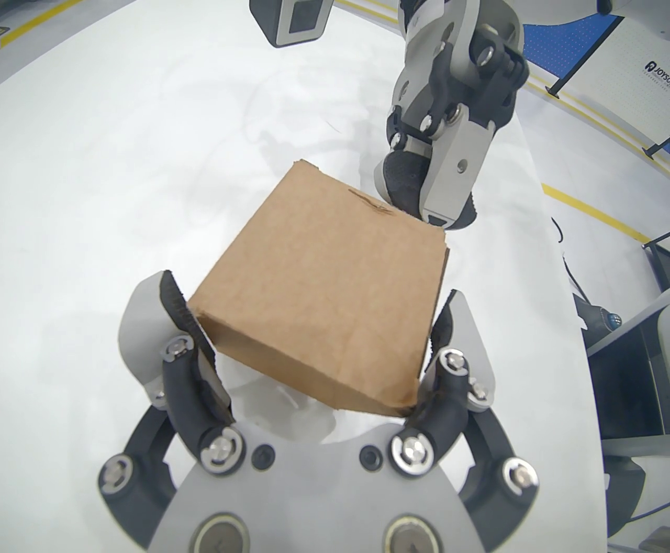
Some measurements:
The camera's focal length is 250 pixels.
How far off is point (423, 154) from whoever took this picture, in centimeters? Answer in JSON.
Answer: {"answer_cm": 13.3}
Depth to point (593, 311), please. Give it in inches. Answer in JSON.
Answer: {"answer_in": 23.4}
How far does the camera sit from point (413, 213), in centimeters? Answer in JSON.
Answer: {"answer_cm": 12.8}
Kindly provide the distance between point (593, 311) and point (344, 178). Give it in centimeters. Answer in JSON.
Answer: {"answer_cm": 78.9}
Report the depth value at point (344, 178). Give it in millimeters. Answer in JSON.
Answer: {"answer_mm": 232}
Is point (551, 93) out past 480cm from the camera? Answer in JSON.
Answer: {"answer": false}
